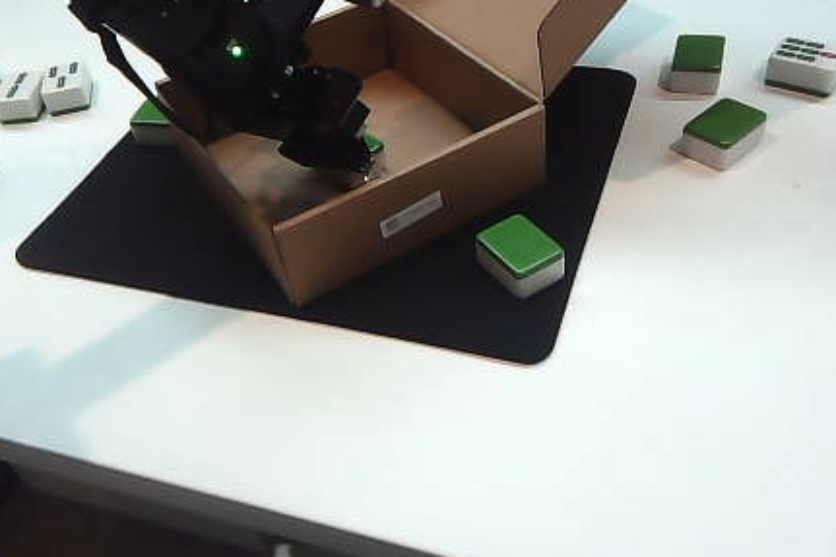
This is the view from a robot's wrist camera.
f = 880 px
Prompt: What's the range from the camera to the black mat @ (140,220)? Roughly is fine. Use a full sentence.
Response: From the lens, the black mat @ (140,220) is about 60 cm away.

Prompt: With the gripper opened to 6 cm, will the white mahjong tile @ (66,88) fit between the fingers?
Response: Yes

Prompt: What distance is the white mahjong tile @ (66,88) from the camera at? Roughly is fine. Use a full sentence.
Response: Judging by eye, the white mahjong tile @ (66,88) is 71 cm from the camera.

